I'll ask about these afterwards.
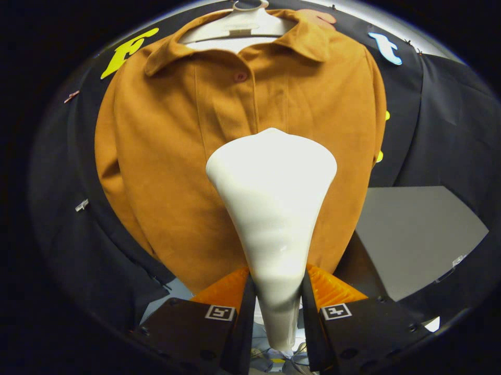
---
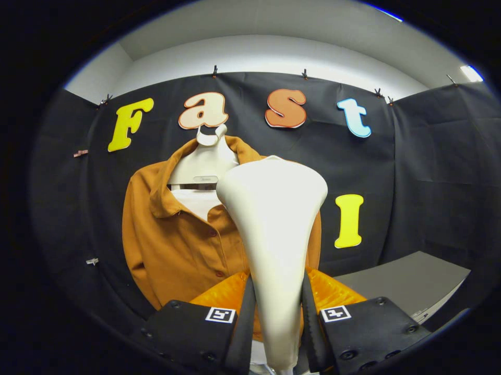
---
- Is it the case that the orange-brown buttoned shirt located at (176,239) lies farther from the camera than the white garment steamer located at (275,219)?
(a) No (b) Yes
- b
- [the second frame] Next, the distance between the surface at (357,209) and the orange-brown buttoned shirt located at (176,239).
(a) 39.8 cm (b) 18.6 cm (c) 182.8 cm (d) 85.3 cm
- d
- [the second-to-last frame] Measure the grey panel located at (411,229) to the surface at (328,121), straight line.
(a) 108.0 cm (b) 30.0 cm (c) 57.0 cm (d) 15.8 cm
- b
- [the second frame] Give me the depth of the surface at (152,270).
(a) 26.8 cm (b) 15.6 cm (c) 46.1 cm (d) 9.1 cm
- a
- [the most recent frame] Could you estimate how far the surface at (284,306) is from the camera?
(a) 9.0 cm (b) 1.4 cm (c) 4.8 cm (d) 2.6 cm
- a
